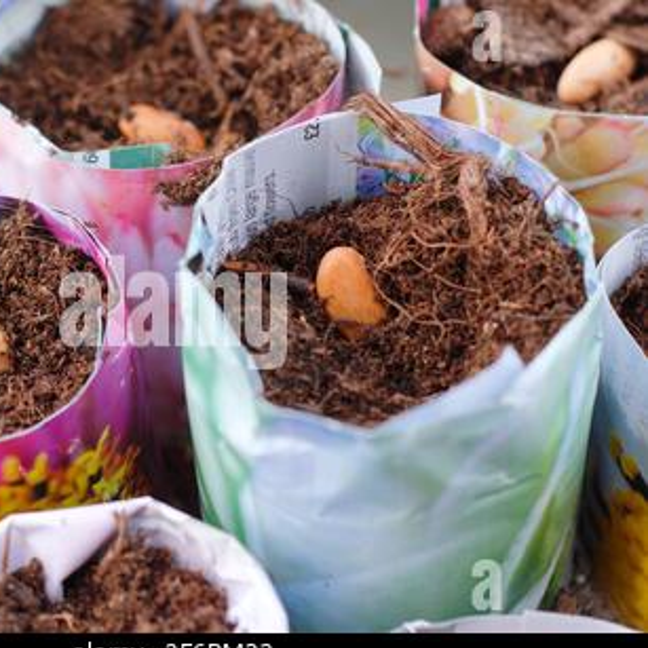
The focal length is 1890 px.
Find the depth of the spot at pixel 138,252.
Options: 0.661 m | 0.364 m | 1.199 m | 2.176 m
0.364 m
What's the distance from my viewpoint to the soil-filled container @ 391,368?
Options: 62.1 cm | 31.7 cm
31.7 cm
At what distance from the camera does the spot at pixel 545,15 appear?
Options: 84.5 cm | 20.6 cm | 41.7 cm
41.7 cm
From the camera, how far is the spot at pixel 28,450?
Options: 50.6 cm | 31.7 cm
31.7 cm
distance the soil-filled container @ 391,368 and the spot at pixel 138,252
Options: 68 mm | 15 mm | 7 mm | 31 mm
68 mm
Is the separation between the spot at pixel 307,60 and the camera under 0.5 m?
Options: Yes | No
Yes
